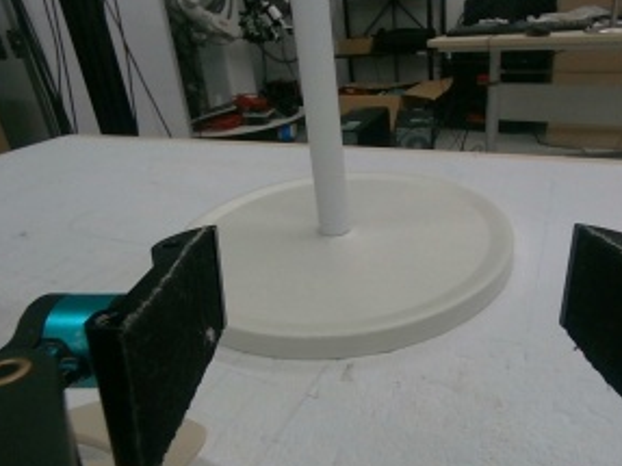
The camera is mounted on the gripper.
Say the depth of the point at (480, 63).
2640 millimetres
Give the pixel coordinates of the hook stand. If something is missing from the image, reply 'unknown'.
(319, 107)
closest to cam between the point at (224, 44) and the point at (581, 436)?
The point at (581, 436)
